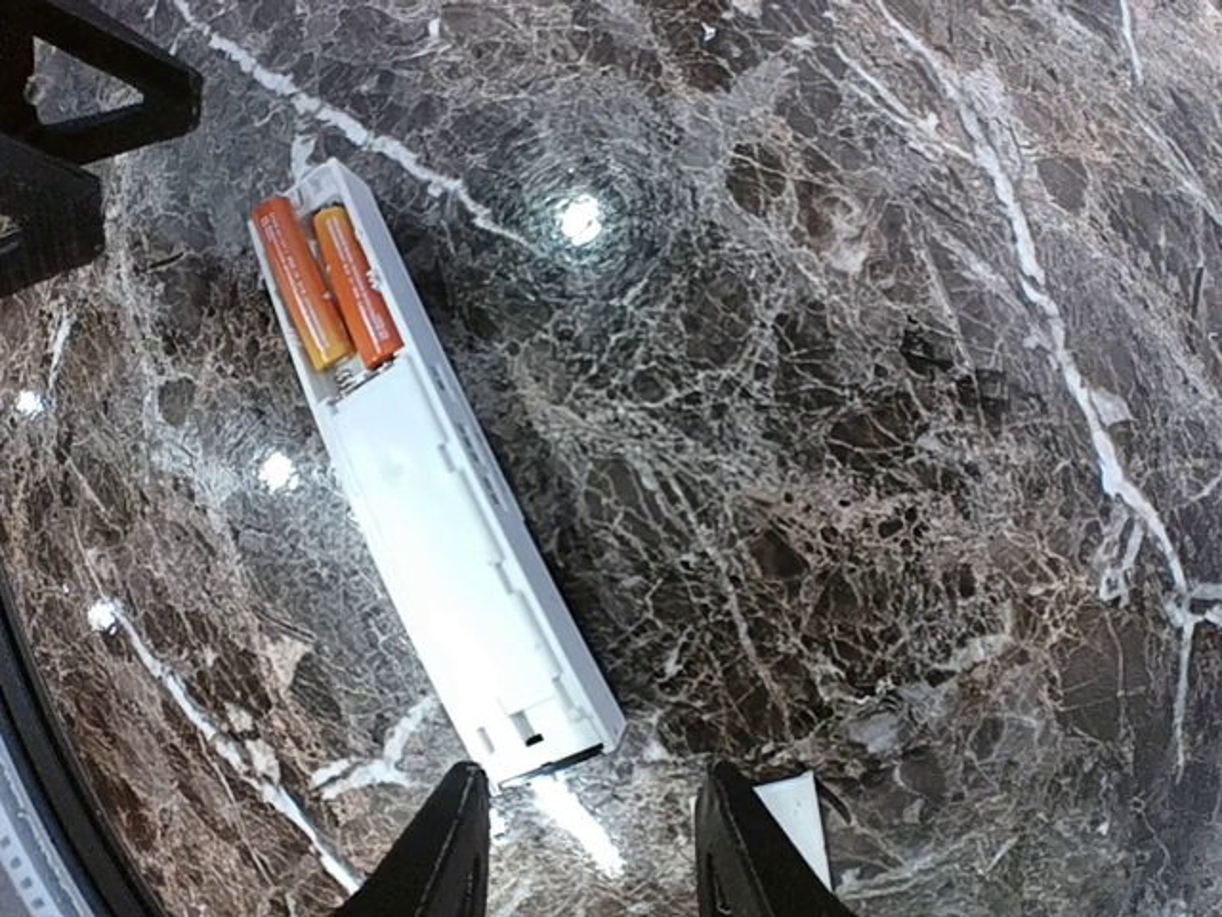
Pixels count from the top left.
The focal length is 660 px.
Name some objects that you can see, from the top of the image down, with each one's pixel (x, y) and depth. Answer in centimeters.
orange battery: [300, 281]; 13.4 cm
orange battery: [365, 312]; 13.4 cm

